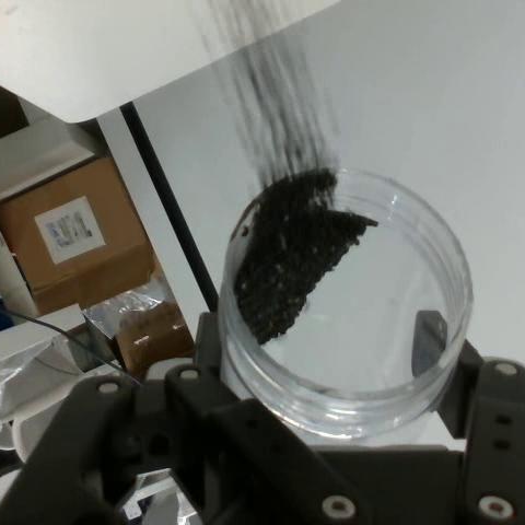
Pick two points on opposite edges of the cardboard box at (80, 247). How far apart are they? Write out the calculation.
True span ≈ 22.2 cm
Opposite edges: (51, 182), (103, 298)
Span in the image = sqrt((103 - 51)^2 + (298 - 182)^2) = 127 px
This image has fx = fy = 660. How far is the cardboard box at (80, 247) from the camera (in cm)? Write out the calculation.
Distance from the camera = focal length * true span / span in the image = 660 * 22.2 / 127 = 115.4 cm
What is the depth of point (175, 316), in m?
1.583
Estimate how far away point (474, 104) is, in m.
0.903
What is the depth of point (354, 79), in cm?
93.5
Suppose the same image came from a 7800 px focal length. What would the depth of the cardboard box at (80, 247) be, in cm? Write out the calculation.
Distance from the camera = focal length * true span / span in the image = 7800 * 22.2 / 127 = 1363.5 cm
